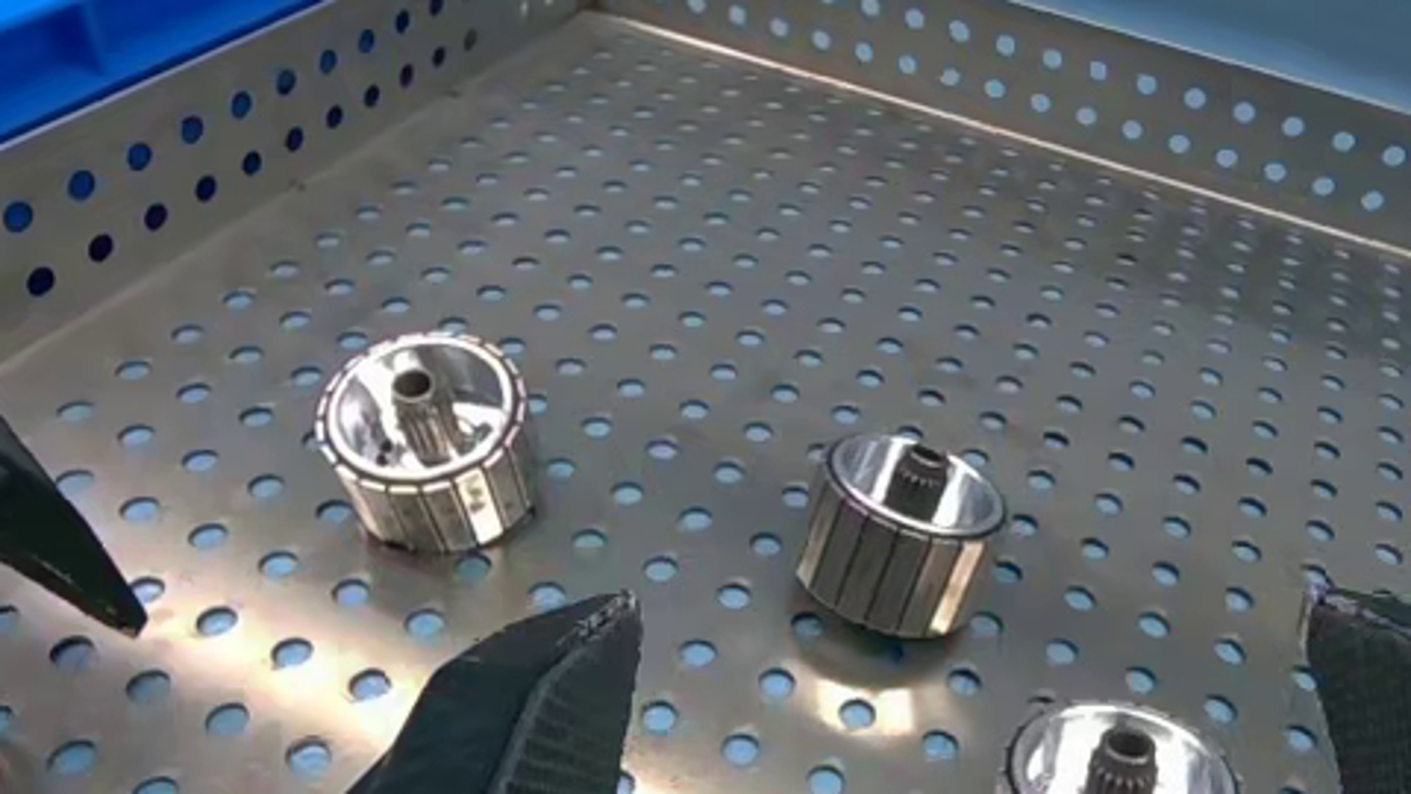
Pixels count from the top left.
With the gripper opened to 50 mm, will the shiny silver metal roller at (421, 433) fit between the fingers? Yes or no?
yes
